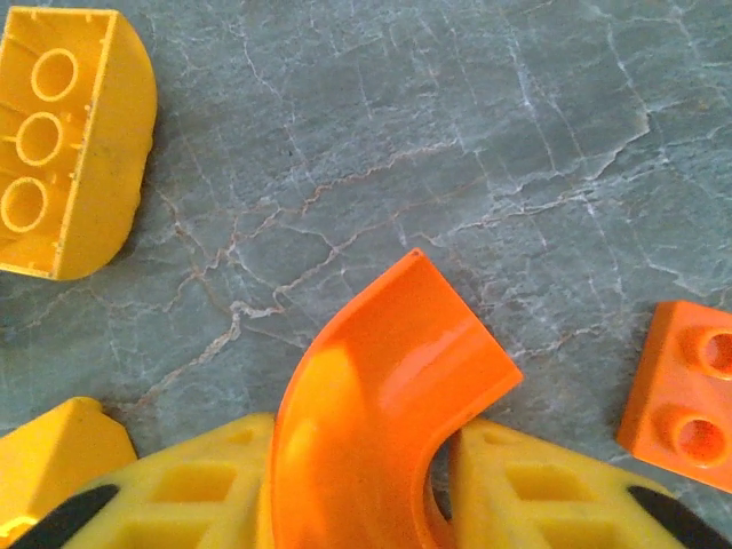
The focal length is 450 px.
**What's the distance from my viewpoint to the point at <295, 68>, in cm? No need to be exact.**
12 centimetres

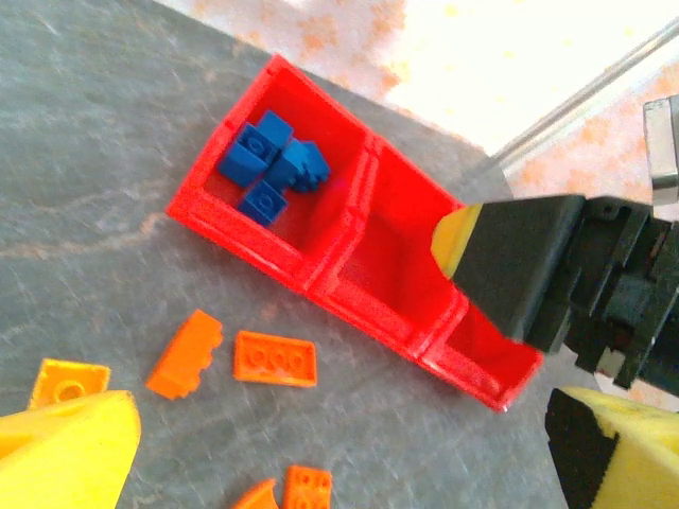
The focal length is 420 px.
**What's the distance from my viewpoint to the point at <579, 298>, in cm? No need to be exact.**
15 centimetres

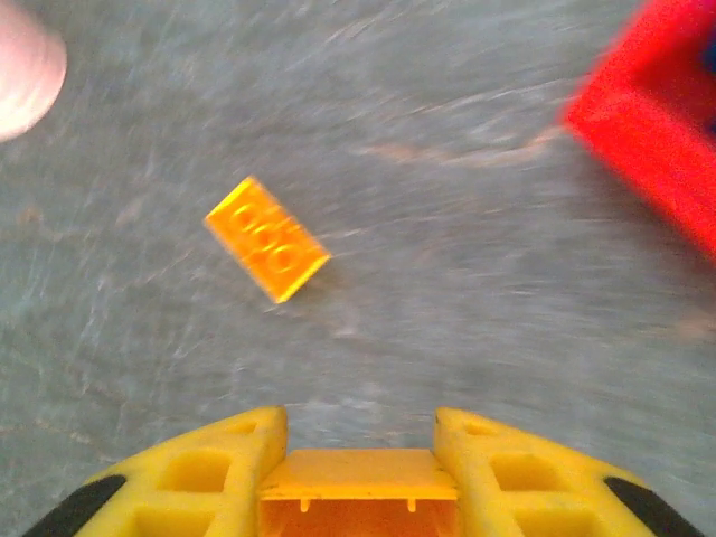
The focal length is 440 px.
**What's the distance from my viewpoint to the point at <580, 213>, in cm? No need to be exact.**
21 centimetres

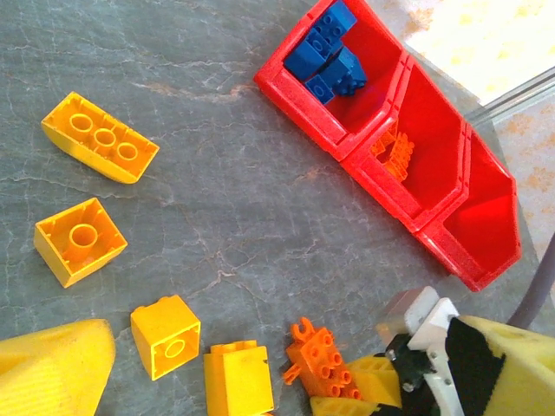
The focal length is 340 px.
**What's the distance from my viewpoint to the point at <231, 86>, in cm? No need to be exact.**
33 centimetres

